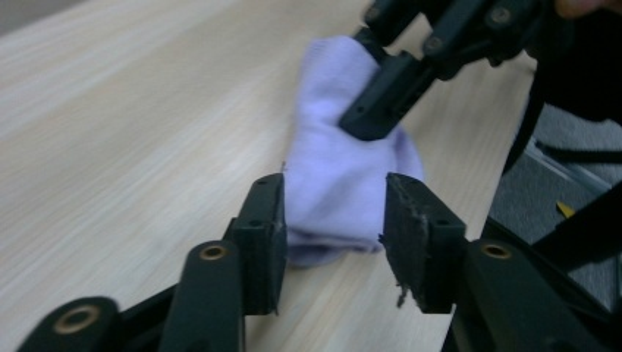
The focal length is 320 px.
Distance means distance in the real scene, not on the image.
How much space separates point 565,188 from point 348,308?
4.225ft

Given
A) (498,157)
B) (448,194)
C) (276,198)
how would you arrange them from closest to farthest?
1. (276,198)
2. (448,194)
3. (498,157)

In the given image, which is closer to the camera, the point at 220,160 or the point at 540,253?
the point at 220,160

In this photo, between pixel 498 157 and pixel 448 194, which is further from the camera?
pixel 498 157

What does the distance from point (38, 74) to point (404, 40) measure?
0.700ft

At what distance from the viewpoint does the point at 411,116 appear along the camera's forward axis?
19.2 cm

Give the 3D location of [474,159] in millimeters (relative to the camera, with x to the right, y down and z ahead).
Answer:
(97, -10, 189)

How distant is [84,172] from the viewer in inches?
4.98

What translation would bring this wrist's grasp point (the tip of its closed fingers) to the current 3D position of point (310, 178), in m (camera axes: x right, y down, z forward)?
(-0.010, -0.007, 0.007)

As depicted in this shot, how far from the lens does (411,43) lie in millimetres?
228

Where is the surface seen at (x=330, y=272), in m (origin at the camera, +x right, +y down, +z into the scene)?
(0.008, 0.040, 0.134)

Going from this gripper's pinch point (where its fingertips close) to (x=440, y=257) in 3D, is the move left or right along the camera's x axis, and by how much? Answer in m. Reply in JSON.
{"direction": "right", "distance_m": 0.017}

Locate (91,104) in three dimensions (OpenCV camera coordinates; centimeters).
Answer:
(-9.8, -3.2, 14.1)

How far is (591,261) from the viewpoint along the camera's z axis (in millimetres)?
387

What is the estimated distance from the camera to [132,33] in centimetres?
16.6

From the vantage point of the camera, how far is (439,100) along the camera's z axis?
0.206 metres

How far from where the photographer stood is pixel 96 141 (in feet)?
0.439

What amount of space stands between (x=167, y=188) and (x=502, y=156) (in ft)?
0.626

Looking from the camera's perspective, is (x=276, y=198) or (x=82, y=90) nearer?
(x=276, y=198)

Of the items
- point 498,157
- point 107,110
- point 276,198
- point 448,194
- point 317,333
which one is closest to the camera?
point 276,198

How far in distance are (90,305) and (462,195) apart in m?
0.169

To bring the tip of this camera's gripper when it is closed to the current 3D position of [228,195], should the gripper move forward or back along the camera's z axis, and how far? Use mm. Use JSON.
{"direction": "forward", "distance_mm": 24}

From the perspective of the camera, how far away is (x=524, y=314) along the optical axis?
0.158 ft

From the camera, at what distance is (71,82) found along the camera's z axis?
0.469 ft

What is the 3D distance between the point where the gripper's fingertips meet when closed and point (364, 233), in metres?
0.019

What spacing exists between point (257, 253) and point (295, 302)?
61mm

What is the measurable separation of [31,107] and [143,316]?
0.121m
